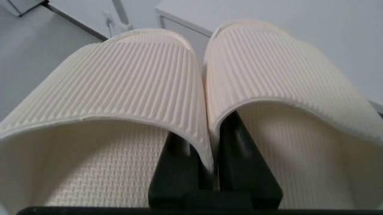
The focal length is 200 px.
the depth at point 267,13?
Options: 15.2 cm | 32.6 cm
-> 32.6 cm
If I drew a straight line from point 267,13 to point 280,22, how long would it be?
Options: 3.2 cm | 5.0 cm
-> 3.2 cm
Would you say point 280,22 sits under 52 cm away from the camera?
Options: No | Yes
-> Yes
